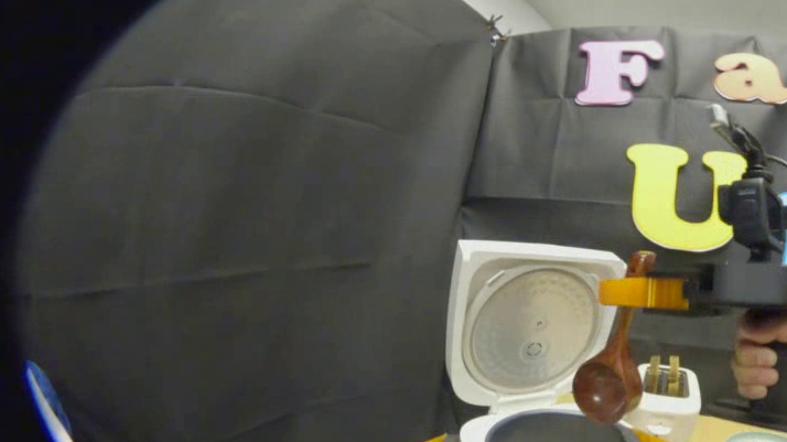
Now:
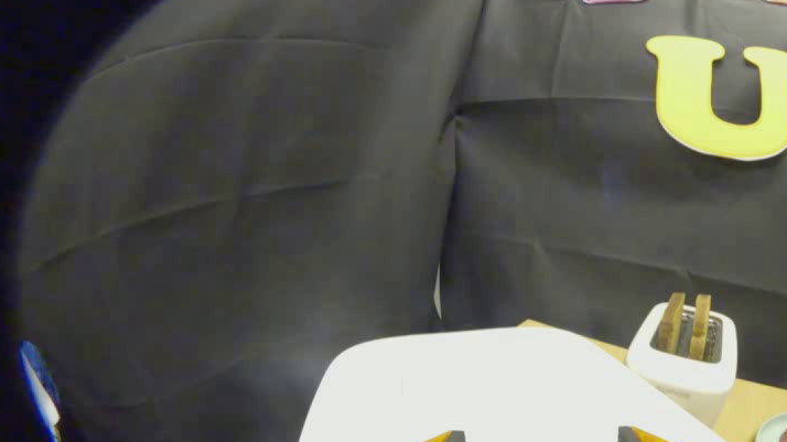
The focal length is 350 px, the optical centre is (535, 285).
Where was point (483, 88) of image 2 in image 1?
[487, 183]
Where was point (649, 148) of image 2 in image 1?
[625, 241]
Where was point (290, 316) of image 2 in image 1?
[325, 380]
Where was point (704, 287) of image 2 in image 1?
[670, 350]
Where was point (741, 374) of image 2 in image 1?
[704, 407]
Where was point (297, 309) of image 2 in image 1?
[331, 374]
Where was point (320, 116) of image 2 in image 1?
[357, 201]
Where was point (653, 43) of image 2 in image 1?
[632, 151]
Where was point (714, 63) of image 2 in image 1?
[679, 169]
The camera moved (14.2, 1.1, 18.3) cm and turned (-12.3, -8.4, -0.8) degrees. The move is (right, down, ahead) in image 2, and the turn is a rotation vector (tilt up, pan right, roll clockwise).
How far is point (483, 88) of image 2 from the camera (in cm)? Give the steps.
In image 1: (487, 183)
Lens distortion: too large to triangulate
Estimated depth ≈ 85.2 cm
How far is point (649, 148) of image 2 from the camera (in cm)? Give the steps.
In image 1: (625, 241)
Lens distortion: too large to triangulate
Estimated depth ≈ 68.7 cm
